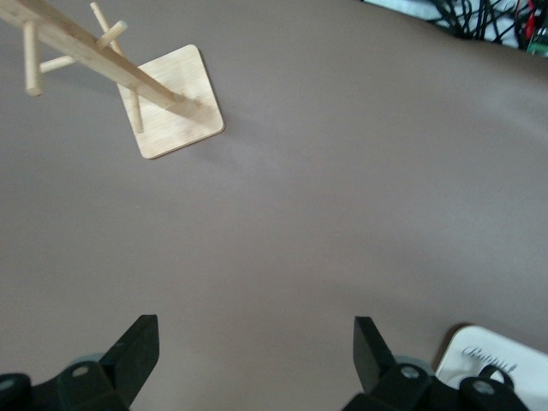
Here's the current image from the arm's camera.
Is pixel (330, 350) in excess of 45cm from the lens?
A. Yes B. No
A

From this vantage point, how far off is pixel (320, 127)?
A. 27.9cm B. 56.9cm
B

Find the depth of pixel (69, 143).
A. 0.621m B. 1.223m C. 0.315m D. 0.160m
A

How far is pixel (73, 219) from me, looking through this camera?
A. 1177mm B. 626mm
B

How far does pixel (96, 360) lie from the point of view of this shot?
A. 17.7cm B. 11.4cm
B

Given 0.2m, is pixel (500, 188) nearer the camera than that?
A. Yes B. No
B

